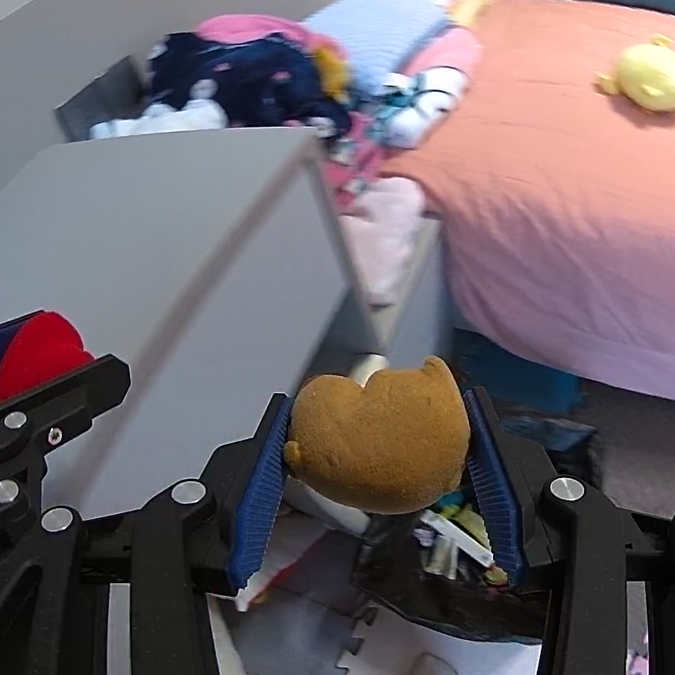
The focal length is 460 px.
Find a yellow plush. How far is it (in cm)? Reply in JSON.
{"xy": [384, 445], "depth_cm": 9.4}
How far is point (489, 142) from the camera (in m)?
0.755
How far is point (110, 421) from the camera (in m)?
0.208
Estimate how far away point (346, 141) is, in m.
0.654
